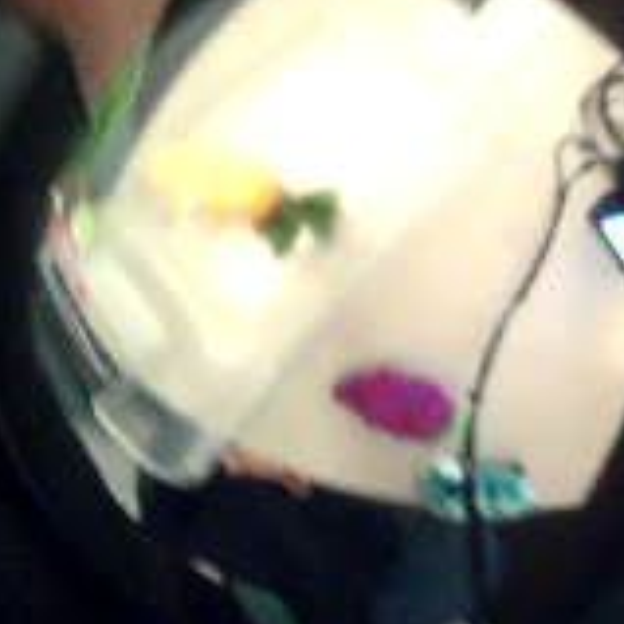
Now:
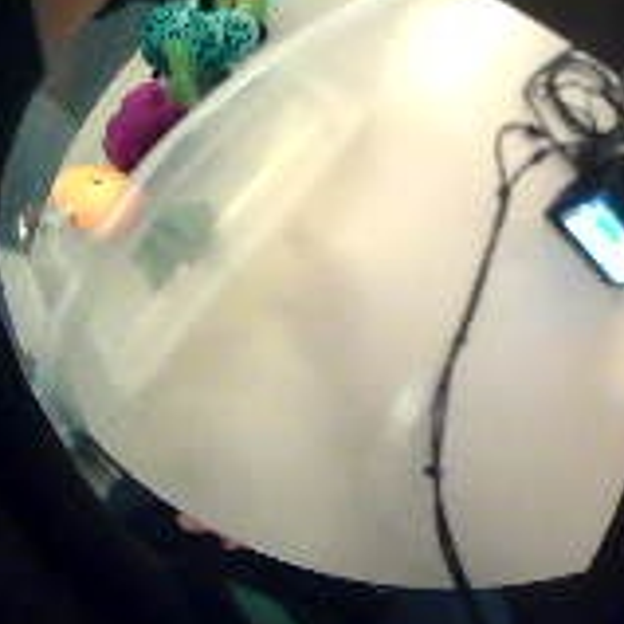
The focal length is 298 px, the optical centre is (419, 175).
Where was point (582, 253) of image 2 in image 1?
[611, 250]
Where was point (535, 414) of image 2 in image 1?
[565, 376]
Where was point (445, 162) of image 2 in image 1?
[511, 171]
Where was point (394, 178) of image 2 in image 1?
[470, 184]
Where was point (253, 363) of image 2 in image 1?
[358, 337]
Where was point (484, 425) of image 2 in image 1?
[528, 383]
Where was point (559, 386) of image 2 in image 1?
[584, 356]
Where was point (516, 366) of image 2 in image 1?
[554, 338]
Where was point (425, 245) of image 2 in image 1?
[494, 241]
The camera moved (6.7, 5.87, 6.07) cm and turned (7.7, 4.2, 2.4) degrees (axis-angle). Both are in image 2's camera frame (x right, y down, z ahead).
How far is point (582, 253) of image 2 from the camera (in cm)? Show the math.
Match in image 1: (611, 250)
Lens distortion: too large to triangulate
Depth ≈ 32.5 cm
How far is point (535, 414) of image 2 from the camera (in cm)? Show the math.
Match in image 1: (565, 376)
Lens distortion: too large to triangulate
Depth ≈ 24.4 cm
